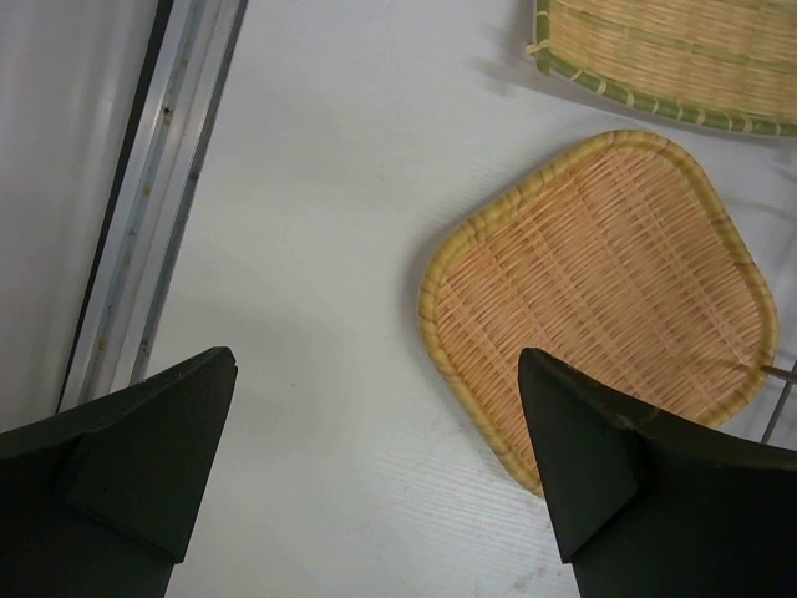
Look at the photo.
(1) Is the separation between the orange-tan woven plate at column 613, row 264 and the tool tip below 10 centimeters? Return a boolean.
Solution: false
